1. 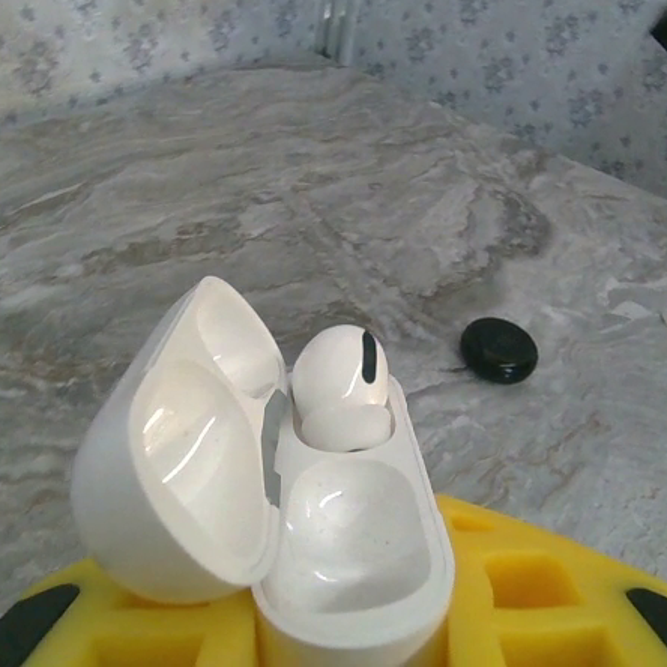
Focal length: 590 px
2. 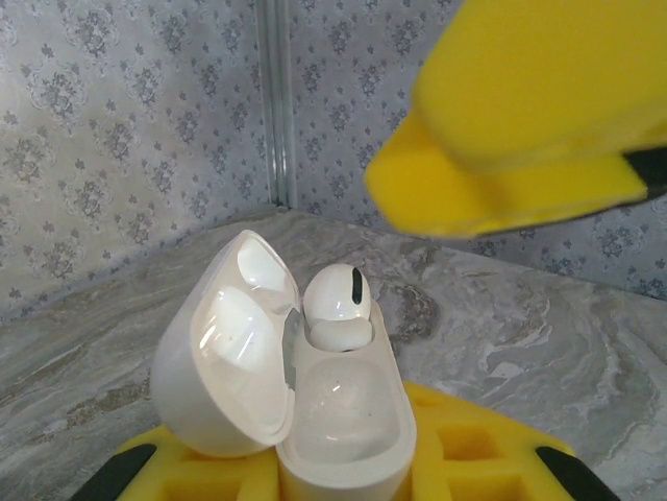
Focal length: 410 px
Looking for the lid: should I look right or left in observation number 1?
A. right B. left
B. left
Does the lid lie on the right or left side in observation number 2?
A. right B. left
B. left
